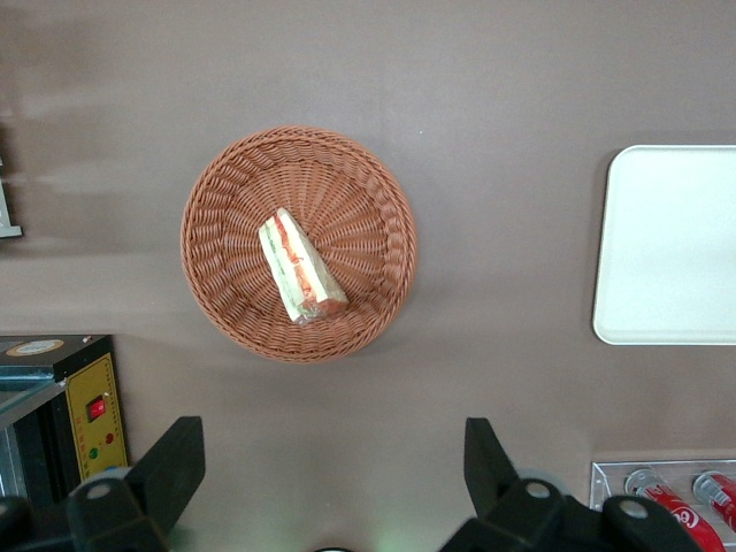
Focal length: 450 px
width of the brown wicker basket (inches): 11.3
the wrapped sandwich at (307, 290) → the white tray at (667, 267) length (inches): 19.0
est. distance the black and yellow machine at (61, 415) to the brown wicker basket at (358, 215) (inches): 17.0
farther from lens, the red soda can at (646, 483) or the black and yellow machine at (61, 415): red soda can
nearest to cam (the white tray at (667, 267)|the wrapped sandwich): wrapped sandwich
